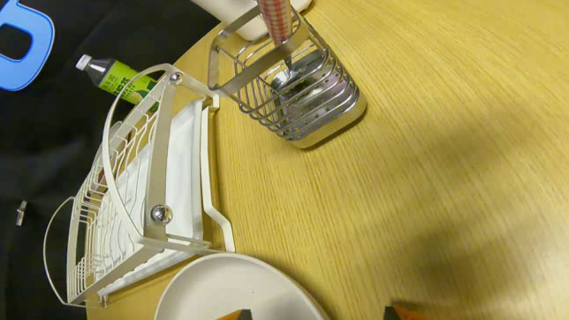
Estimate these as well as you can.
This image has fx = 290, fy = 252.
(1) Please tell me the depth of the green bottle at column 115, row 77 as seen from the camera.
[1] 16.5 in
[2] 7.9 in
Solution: 1
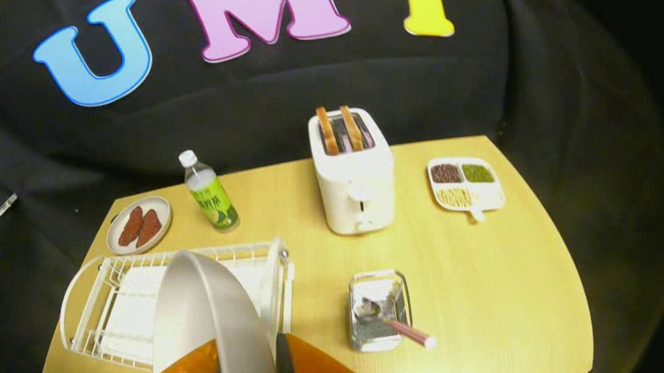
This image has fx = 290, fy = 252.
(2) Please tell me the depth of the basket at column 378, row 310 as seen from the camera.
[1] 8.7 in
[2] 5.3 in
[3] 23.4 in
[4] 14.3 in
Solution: 4
